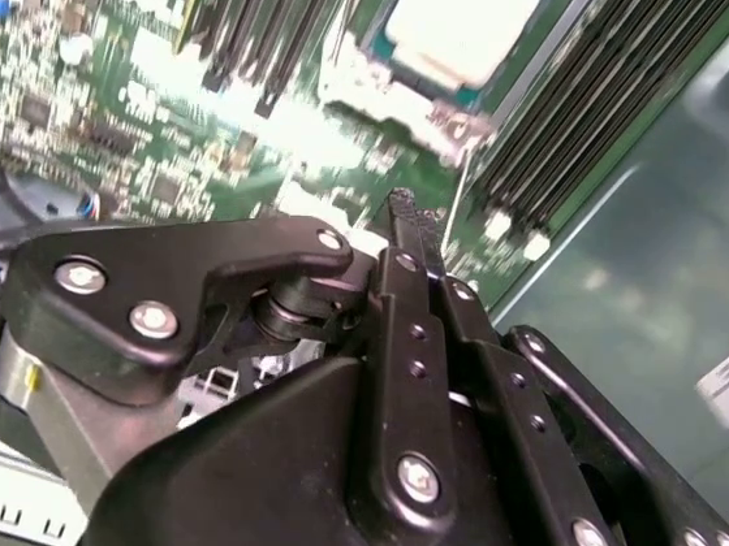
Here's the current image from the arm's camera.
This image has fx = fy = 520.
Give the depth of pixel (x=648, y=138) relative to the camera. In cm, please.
Approximately 20.6 centimetres.
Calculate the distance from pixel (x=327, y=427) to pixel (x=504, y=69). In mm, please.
Best guess: 167 millimetres.
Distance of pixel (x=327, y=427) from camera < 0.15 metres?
Yes.
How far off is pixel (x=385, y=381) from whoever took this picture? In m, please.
Pixel (x=385, y=381) sits about 0.077 metres away.
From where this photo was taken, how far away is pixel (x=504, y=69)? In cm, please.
About 19.4 centimetres from the camera.
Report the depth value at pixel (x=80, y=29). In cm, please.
Roughly 19.1 centimetres.
